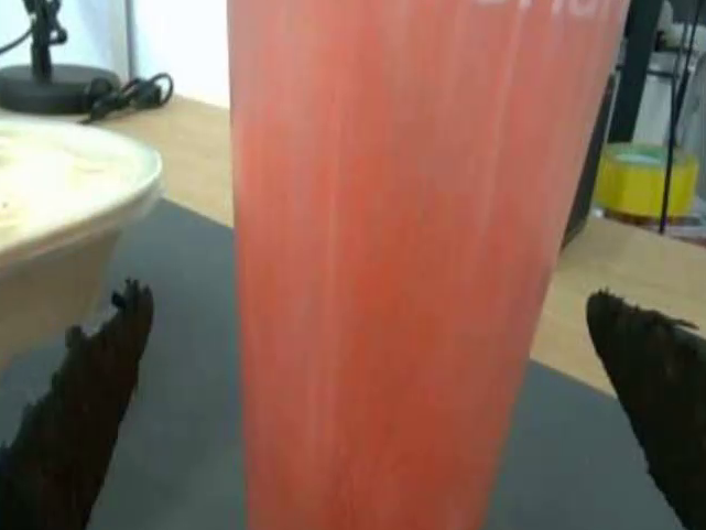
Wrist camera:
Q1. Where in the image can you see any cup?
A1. (394, 274)

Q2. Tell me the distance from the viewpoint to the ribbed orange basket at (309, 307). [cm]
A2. I don't see a ribbed orange basket.

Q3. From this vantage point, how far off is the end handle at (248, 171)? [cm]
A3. I can't spot any end handle.

